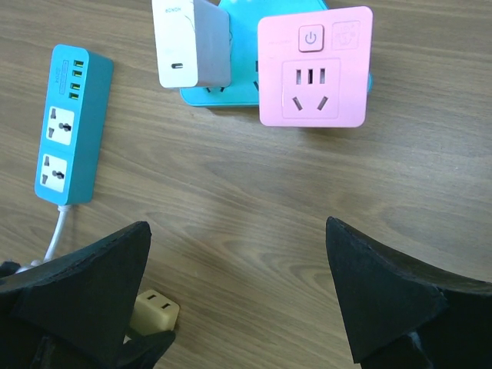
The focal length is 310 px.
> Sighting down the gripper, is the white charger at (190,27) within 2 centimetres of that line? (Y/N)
N.
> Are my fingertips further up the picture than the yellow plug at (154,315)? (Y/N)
Y.
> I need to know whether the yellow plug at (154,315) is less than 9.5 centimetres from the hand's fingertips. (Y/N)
N.
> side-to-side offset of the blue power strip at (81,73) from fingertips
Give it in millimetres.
156 to the left
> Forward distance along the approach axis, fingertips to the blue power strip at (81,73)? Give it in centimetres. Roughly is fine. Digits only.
19
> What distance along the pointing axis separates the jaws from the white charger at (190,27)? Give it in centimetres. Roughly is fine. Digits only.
11
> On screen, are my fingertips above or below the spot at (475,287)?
Above.
